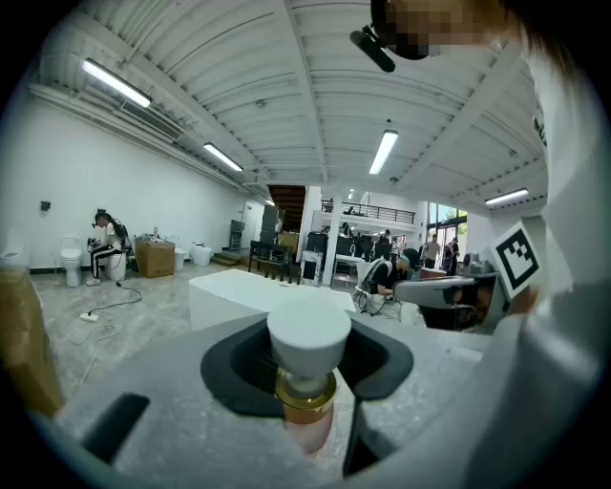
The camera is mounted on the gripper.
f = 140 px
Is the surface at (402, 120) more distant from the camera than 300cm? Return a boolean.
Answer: false
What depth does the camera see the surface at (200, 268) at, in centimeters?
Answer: I'd estimate 317.7cm.
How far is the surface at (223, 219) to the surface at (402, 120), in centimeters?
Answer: Around 536.0cm.
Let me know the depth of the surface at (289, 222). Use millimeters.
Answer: Estimated at 5852mm.
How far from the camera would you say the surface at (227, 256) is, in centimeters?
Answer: 430.0cm from the camera.
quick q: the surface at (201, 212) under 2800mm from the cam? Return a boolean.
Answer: false
